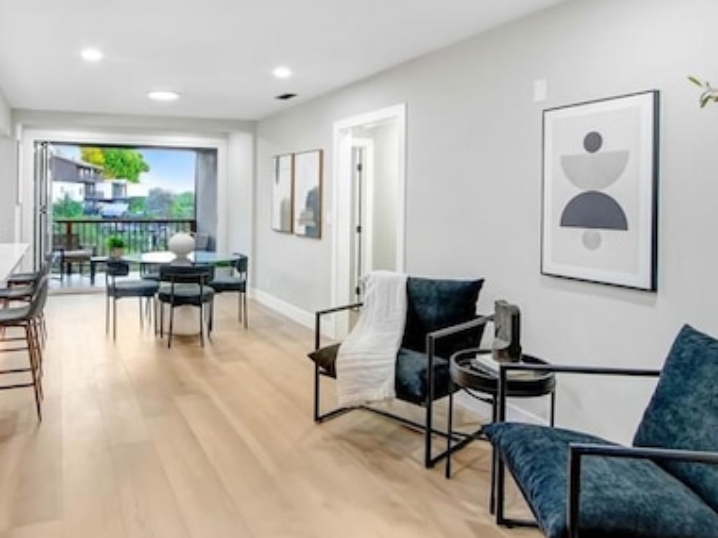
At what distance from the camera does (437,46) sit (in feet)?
12.7

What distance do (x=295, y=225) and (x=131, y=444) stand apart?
142 inches

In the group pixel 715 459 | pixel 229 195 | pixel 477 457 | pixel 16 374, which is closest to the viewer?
pixel 715 459

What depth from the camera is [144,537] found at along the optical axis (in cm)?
215

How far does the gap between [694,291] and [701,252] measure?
6.8 inches

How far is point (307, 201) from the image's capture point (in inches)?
232

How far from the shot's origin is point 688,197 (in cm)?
260

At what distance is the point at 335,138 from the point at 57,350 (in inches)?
125

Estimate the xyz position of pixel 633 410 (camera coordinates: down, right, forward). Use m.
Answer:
(0.66, 1.27, 2.90)

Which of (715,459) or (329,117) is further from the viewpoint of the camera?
(329,117)

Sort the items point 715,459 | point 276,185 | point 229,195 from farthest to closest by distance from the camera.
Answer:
point 229,195 → point 276,185 → point 715,459

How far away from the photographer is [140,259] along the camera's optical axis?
5.46 metres

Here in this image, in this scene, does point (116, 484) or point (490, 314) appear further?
point (490, 314)

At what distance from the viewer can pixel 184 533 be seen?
7.21 feet

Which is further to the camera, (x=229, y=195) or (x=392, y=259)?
(x=229, y=195)

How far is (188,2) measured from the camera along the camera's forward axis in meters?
2.90

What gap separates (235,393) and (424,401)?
4.79 ft

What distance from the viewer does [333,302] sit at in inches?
219

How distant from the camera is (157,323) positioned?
548cm

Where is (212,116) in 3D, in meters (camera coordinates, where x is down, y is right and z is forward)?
(-1.94, -1.87, 6.80)

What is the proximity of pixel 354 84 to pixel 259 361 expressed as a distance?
2602mm

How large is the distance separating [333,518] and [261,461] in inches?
23.8

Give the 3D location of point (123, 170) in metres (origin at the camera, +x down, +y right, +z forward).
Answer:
(-1.90, -4.57, 10.19)
